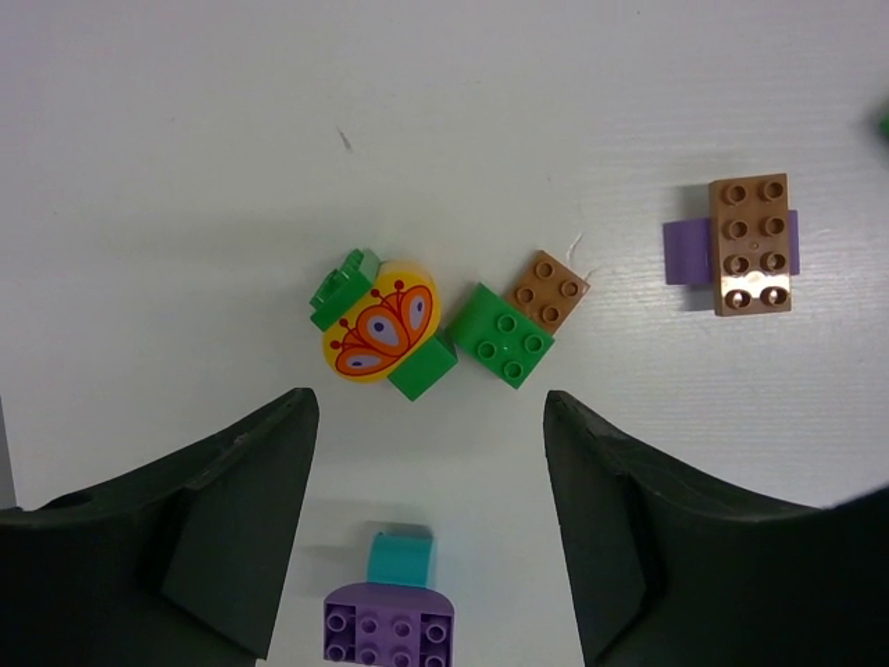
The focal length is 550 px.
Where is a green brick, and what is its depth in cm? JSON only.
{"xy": [500, 334], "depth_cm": 26.4}
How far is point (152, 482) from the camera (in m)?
0.083
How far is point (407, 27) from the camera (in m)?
0.280
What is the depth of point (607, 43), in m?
0.270
